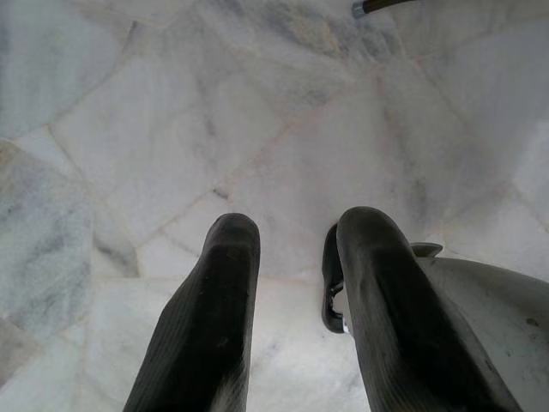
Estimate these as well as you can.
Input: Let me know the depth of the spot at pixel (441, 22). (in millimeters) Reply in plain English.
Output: From the lens, the spot at pixel (441, 22) is about 629 mm away.
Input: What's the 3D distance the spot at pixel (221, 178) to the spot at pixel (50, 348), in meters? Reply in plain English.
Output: The real-world distance between the spot at pixel (221, 178) and the spot at pixel (50, 348) is approximately 0.476 m.
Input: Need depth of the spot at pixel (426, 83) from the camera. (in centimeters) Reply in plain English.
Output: In this image, the depth of the spot at pixel (426, 83) is roughly 62.9 cm.
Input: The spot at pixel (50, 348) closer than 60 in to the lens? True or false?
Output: True
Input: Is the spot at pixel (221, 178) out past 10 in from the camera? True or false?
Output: True
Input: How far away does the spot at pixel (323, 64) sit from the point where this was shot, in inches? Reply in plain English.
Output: Measured from the camera, the spot at pixel (323, 64) is 25.3 in away.
